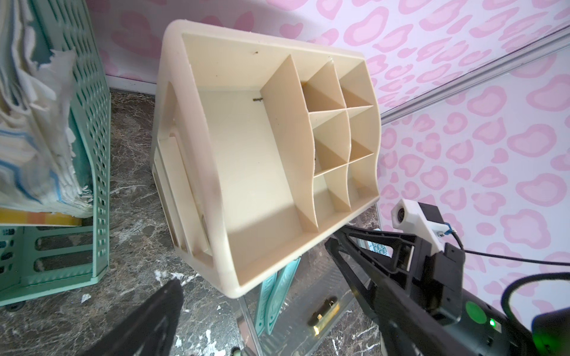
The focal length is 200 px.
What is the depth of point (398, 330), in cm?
7.8
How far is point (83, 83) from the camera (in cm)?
18.8
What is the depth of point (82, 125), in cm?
18.0
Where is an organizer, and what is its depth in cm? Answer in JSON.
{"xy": [266, 147], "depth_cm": 19.3}
